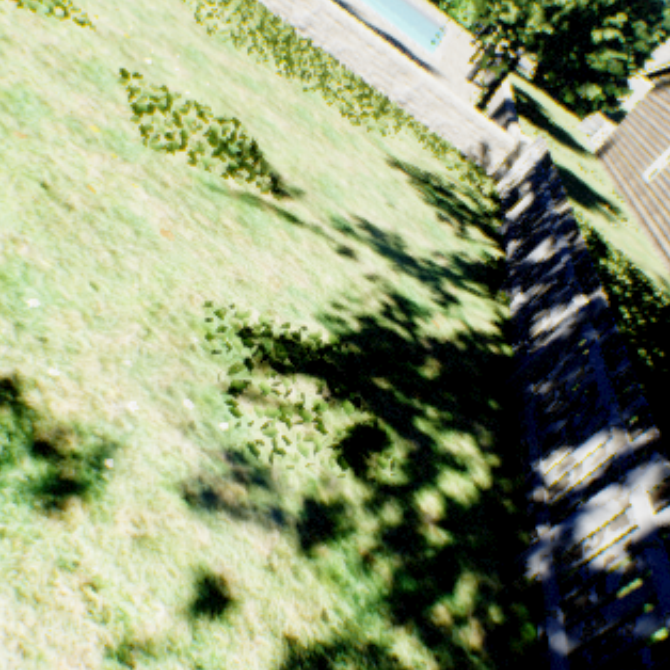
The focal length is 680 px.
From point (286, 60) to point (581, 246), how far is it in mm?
6267

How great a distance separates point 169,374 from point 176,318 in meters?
0.58

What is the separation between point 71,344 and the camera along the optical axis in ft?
13.0

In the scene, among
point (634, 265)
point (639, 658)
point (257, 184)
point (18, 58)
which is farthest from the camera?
point (634, 265)

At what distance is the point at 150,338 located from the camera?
442 centimetres

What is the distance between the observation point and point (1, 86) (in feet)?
18.4

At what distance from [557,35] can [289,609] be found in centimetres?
1338

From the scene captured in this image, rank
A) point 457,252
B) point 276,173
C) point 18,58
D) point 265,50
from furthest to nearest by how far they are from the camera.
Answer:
point 265,50, point 457,252, point 276,173, point 18,58

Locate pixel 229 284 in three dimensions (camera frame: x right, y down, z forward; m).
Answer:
(-0.86, -0.41, 5.45)

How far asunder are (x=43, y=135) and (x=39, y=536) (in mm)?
3658

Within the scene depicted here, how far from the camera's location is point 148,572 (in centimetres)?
320

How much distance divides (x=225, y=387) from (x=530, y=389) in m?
3.41

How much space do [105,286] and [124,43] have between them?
4702mm

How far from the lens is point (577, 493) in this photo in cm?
503

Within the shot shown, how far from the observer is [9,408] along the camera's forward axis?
3.39 metres

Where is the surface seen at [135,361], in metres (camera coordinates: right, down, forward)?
(-1.24, 0.16, 4.18)

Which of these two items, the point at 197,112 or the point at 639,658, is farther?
the point at 197,112

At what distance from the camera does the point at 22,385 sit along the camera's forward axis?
11.6ft

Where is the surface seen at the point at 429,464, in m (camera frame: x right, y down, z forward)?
(0.72, 0.99, 5.28)

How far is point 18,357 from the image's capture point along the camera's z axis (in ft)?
12.0

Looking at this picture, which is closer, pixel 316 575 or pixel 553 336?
pixel 316 575

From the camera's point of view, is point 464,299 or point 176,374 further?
point 464,299

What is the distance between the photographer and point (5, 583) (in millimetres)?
2776
